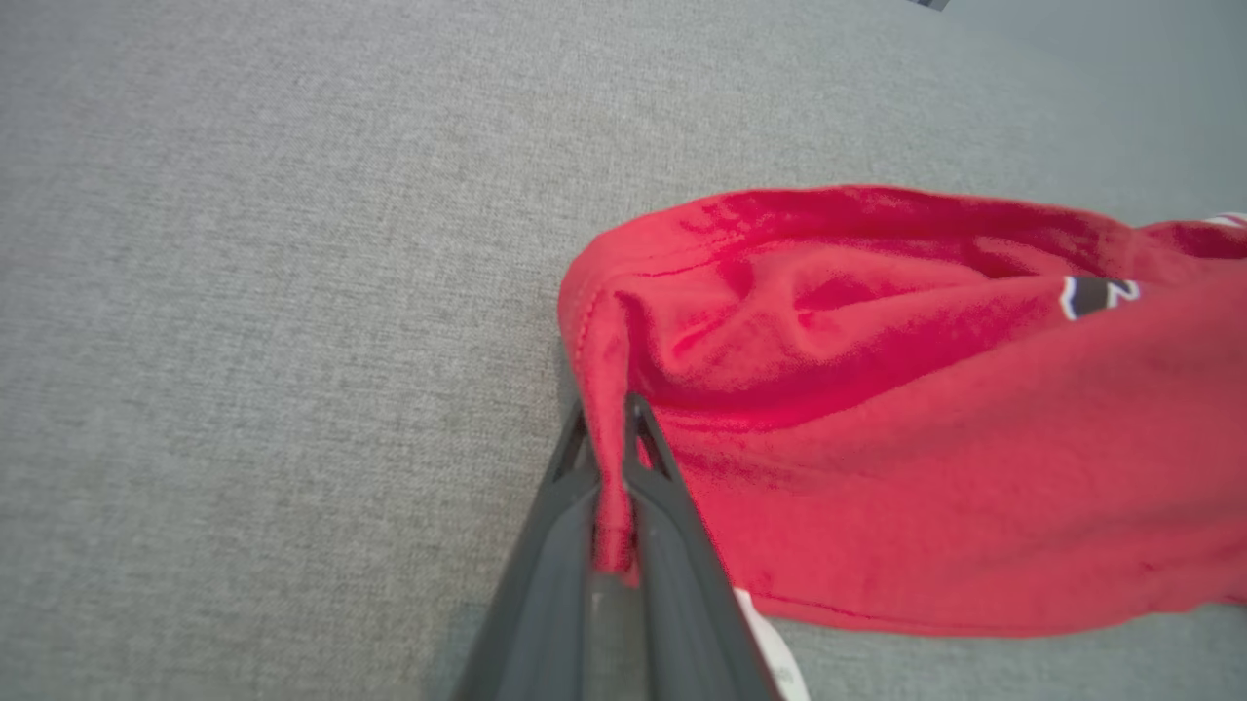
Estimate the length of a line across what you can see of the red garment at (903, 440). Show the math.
True span ≈ 12.3 cm
Edges: (903, 190), (903, 631)
Span in the image = 631 − 190 = 441 px
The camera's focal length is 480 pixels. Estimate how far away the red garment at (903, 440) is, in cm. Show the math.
Distance = focal length × true span / span in the image = 480 × 12.3 / 441 = 13.4 cm
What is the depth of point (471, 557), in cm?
10.1
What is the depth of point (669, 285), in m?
0.121
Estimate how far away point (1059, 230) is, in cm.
15.9
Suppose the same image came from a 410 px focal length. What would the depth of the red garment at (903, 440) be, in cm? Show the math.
Distance = focal length × true span / span in the image = 410 × 12.3 / 441 = 11.4 cm
